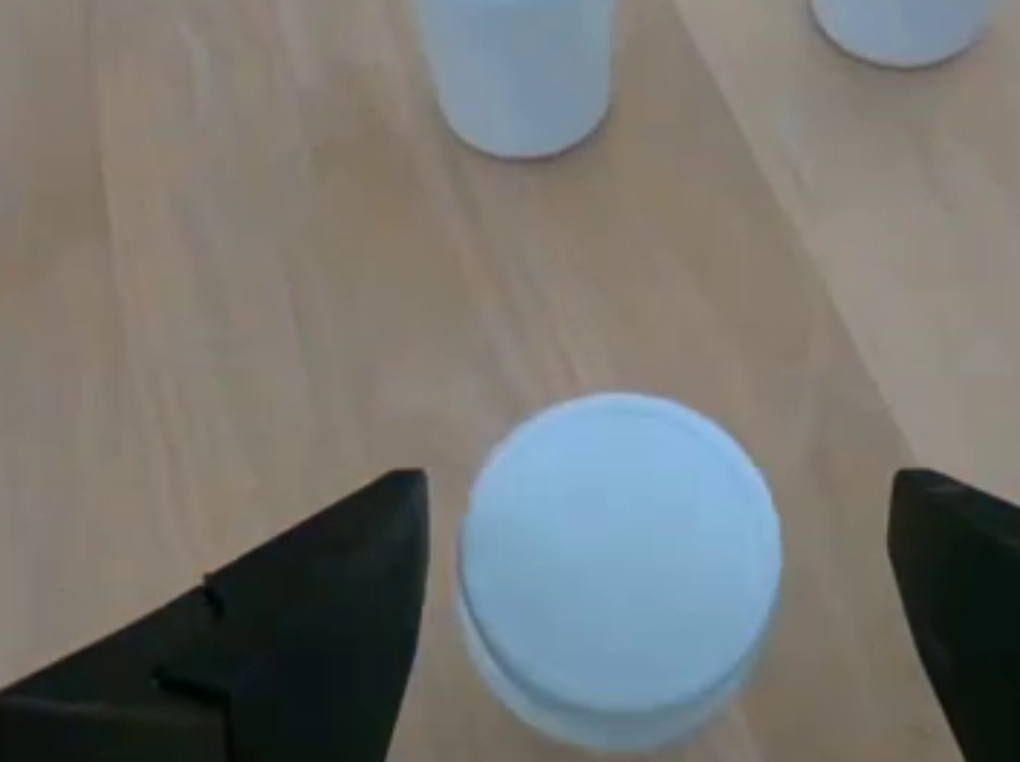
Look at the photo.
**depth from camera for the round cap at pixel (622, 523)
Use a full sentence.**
The camera is separated from the round cap at pixel (622, 523) by 0.101 m.

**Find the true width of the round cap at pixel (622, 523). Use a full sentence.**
The real-world width of the round cap at pixel (622, 523) is close to 0.034 m.

